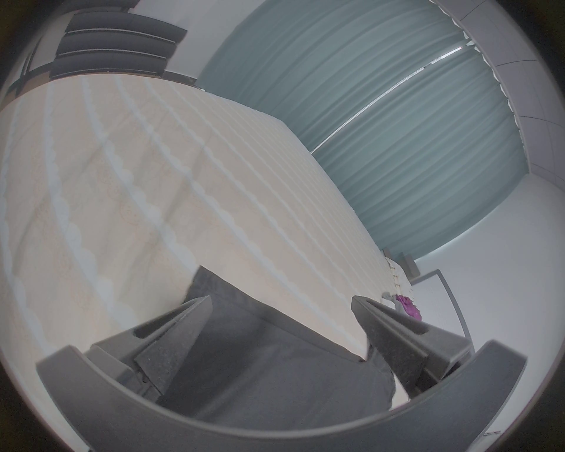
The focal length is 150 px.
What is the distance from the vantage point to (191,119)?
25.0cm

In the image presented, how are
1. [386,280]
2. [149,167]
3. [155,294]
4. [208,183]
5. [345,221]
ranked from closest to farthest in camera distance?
1. [155,294]
2. [149,167]
3. [208,183]
4. [345,221]
5. [386,280]

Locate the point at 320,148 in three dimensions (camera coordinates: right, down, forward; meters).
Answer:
(0.342, -0.698, 1.264)

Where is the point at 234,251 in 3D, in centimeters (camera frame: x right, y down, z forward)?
(-6.0, 3.2, 18.4)

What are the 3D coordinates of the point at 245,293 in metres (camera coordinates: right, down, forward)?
(-0.041, 0.075, 0.158)

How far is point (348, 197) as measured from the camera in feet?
4.513

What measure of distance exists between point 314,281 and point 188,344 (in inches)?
9.51

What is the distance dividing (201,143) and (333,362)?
444 mm

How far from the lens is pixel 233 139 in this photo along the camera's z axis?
1.086ft

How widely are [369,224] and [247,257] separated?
1.547 metres

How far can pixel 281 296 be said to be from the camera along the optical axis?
201 mm

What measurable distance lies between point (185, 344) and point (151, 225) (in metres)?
0.118

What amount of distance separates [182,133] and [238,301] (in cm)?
28.3

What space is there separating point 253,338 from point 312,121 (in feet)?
4.933

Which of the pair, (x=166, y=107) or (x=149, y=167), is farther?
(x=166, y=107)

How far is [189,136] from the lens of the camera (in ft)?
0.734

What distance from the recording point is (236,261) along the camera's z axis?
18.0cm

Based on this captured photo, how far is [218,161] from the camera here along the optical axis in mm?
248

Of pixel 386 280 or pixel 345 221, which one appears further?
pixel 386 280

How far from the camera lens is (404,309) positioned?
1.576 ft

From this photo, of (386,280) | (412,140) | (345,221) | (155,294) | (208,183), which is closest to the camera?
(155,294)

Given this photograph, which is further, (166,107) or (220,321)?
(166,107)

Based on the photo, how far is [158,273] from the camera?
0.109 metres
